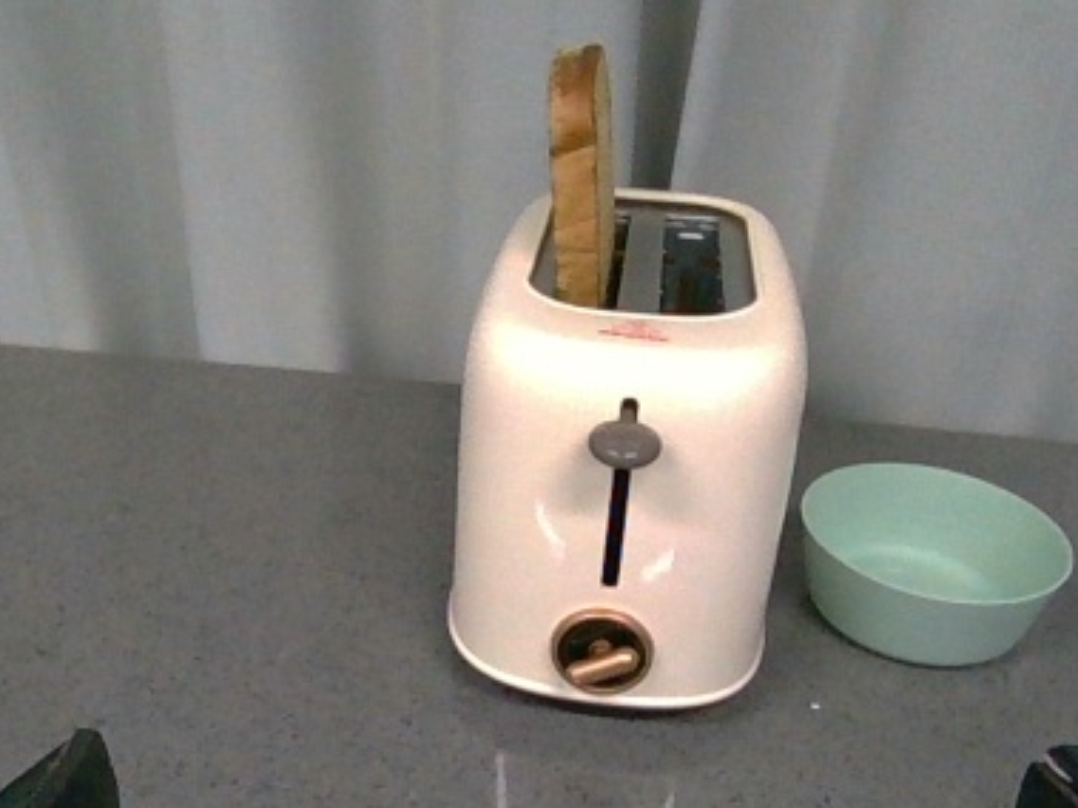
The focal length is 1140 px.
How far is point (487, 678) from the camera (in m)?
0.49
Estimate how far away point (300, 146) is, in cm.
67.6
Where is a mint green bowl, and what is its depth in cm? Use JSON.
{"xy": [934, 567], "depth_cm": 56.9}
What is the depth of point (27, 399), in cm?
72.6
